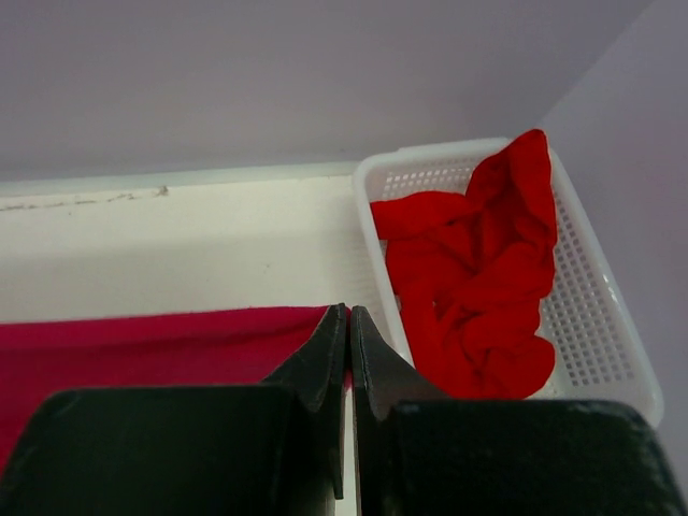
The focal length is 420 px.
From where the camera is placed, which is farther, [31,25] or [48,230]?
[48,230]

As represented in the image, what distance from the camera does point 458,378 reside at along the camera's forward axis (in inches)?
17.90

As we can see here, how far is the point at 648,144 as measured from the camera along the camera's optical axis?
44.2cm

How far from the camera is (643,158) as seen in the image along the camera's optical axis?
45.1cm

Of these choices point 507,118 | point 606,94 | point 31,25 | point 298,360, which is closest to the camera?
point 298,360

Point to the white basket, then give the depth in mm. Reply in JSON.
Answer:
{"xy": [602, 324], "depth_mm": 474}

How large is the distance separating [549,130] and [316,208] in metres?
0.338

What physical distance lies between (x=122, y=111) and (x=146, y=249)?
15.2 cm

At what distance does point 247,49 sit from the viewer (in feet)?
1.248

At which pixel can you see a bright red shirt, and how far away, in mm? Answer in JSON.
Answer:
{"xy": [473, 280], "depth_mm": 498}

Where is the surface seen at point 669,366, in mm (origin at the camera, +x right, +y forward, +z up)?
(337, 445, -108)

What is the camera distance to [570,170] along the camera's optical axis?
550 mm

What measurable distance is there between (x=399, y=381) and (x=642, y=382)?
0.470m

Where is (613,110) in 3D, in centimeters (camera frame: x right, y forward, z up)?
(29.7, 47.7, 17.6)

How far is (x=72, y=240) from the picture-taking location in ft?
1.554

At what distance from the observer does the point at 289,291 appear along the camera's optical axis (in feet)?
1.644

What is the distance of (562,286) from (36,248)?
0.613 m

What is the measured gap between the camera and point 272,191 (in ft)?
1.771

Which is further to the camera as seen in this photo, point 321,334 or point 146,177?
point 146,177
